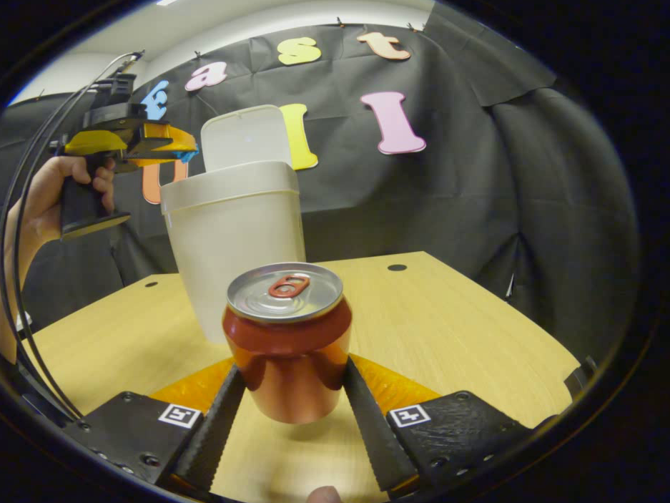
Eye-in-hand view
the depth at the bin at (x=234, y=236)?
0.277 m.
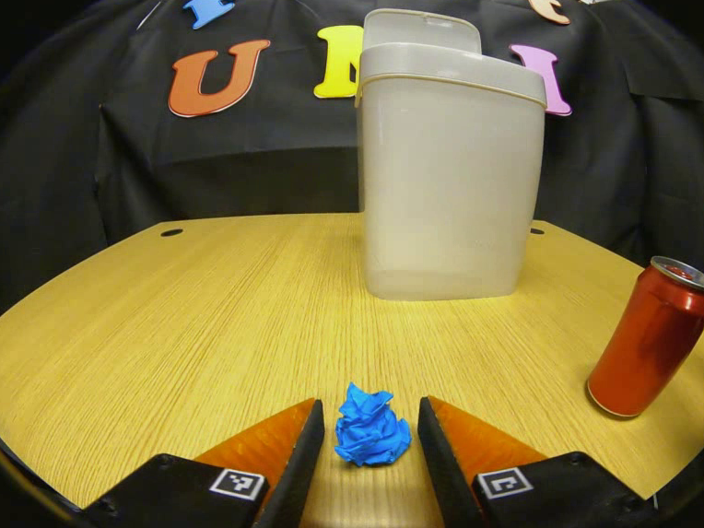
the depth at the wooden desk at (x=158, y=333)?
0.222 m.
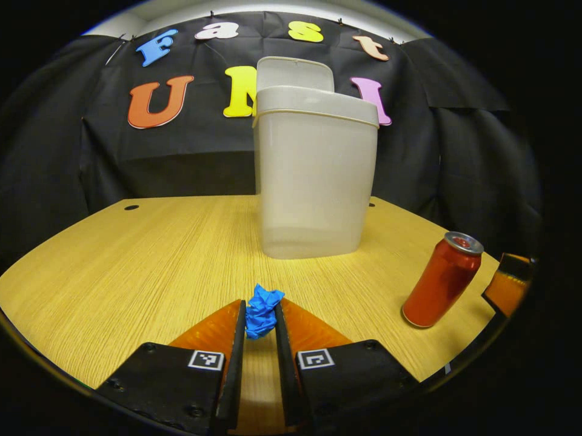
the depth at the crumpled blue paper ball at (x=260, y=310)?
0.127 m.
